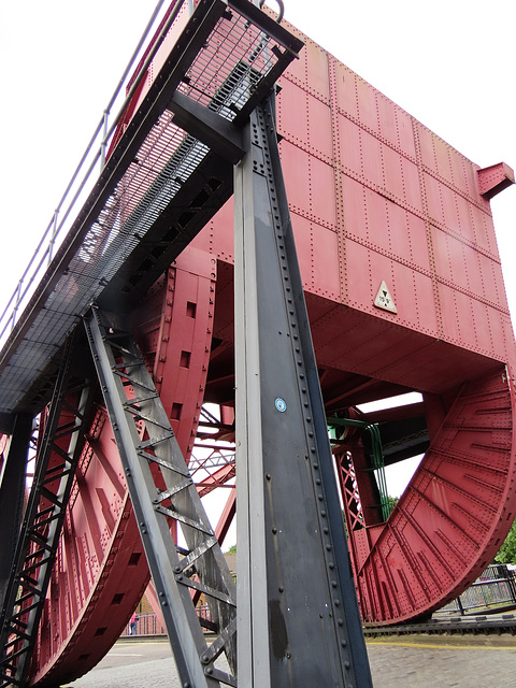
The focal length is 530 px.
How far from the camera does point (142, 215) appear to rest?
6086 millimetres

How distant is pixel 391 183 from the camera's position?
10547 millimetres

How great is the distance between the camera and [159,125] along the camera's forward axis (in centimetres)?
511

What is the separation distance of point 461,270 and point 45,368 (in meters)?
8.45

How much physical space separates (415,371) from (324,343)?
2.61 m

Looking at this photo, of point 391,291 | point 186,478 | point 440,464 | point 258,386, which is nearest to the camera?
point 258,386

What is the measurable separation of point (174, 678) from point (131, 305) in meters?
6.77

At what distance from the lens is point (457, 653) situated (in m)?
8.81

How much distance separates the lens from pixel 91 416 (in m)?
9.06

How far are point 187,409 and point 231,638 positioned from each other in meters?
3.27

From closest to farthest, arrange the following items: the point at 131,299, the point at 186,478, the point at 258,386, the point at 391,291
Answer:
the point at 258,386 → the point at 186,478 → the point at 131,299 → the point at 391,291

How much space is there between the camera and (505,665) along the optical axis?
724cm

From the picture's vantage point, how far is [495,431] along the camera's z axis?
1094 centimetres

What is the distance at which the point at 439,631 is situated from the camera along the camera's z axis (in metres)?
10.8

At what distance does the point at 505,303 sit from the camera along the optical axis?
11.9 m

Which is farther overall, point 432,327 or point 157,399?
point 432,327

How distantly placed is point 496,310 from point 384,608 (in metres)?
7.19

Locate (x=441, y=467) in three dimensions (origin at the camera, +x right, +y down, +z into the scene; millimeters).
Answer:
(4067, 2732, 11734)

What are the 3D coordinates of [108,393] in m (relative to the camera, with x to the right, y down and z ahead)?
(-1.79, 0.60, 6.32)

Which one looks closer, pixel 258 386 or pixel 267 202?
pixel 258 386

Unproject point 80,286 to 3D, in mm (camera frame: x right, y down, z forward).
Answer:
(-2404, -777, 7145)

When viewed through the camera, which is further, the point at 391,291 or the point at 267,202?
the point at 391,291

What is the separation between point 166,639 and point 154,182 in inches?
851
